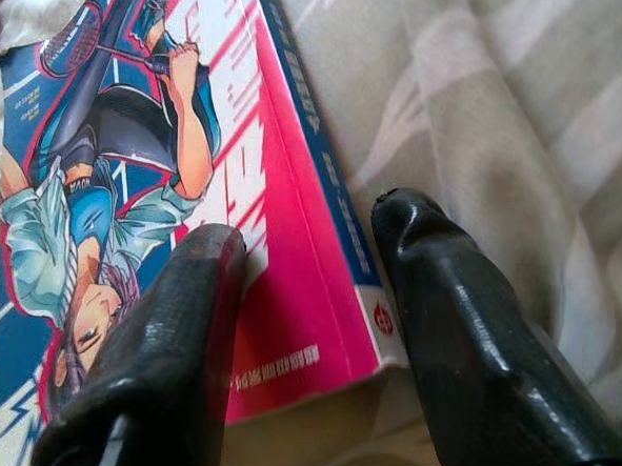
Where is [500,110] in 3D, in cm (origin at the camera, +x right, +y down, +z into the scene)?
(4.1, -2.6, 9.0)

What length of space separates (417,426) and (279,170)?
66 mm

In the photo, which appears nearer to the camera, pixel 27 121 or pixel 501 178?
pixel 501 178

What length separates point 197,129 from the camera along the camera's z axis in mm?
128

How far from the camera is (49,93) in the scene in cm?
19.8

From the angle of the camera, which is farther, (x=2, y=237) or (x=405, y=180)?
(x=2, y=237)

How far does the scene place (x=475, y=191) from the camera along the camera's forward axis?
0.086 meters

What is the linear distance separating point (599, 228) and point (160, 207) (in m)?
0.114

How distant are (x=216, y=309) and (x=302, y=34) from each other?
8.6cm

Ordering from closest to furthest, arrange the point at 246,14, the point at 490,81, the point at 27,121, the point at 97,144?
1. the point at 490,81
2. the point at 246,14
3. the point at 97,144
4. the point at 27,121

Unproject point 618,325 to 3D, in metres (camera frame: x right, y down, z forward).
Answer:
(0.052, 0.016, 0.071)

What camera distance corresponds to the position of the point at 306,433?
9.1cm

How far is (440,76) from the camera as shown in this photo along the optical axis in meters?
0.098

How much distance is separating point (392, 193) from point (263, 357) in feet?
0.158

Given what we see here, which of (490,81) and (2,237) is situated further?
(2,237)

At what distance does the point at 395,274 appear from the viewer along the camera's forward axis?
90 mm

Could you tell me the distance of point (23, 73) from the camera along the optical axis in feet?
0.730

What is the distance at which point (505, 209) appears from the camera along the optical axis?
0.083 metres

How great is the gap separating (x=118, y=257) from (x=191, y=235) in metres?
0.044

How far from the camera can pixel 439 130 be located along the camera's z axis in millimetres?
96

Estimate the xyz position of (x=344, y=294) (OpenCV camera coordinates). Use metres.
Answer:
(0.006, 0.012, 0.081)

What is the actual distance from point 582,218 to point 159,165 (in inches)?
4.64

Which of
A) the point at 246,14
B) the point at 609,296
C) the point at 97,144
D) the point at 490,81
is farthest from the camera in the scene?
the point at 97,144
